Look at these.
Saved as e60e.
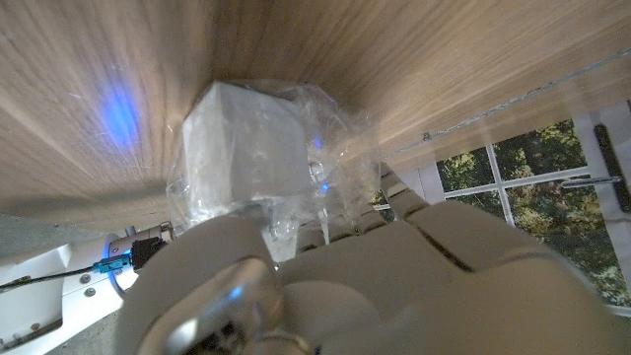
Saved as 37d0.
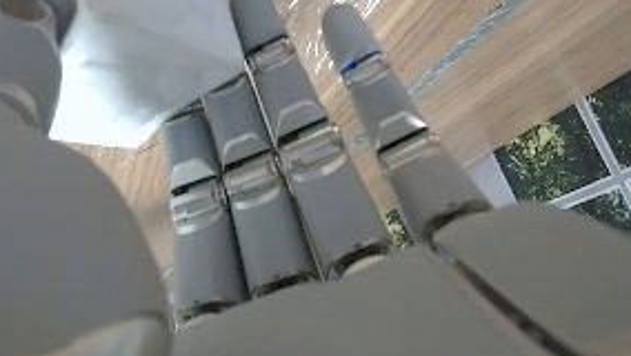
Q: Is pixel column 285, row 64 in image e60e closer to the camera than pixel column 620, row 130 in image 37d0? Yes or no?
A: yes
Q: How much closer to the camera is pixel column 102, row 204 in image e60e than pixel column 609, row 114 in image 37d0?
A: 25.5 centimetres
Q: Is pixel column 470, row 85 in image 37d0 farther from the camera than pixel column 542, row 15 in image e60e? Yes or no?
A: yes
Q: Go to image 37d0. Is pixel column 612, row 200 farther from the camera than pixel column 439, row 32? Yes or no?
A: yes
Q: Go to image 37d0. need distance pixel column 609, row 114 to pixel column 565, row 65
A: 12.7 centimetres
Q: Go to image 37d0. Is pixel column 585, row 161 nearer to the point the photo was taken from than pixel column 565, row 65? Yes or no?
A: no
